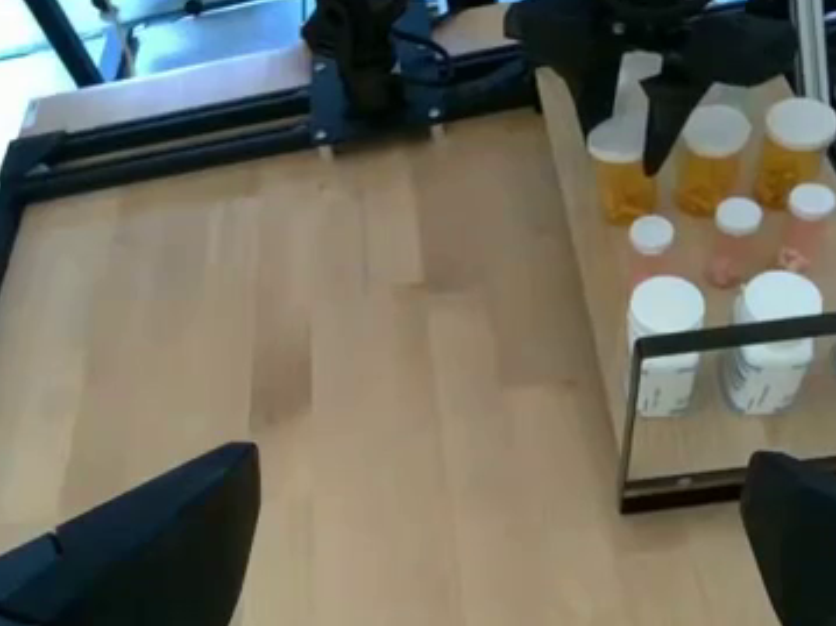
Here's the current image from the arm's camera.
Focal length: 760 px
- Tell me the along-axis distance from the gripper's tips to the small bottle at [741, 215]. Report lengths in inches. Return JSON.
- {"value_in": 14.5}
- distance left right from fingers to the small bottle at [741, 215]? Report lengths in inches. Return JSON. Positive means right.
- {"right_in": 7.0}
